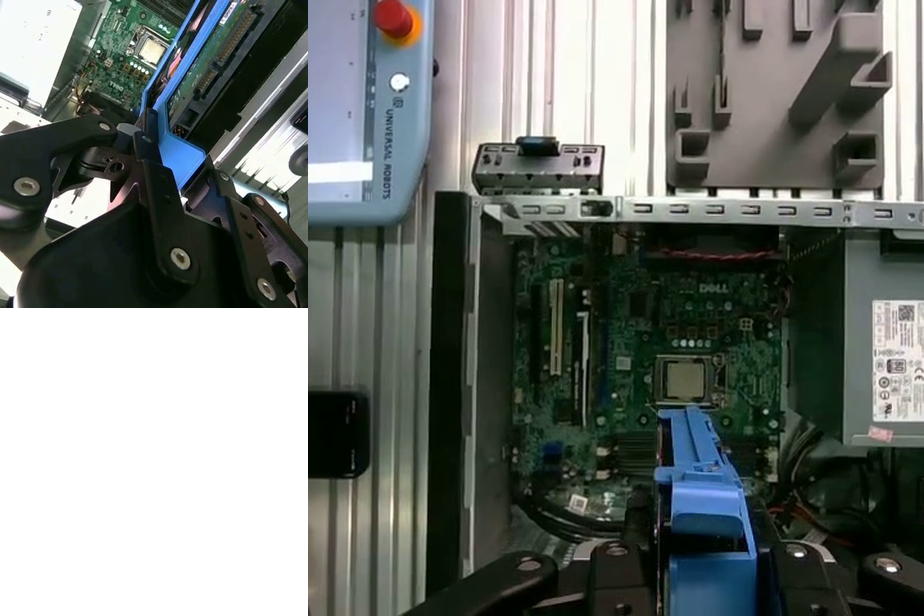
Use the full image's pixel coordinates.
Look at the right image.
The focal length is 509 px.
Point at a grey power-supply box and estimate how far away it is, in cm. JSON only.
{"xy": [905, 347], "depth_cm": 32.3}
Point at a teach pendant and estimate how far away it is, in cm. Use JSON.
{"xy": [333, 101], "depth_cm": 44.8}
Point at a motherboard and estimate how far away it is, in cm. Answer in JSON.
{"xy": [666, 333], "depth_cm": 45.5}
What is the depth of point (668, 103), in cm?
47.9
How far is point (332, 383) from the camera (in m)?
0.477
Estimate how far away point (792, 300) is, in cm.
46.3
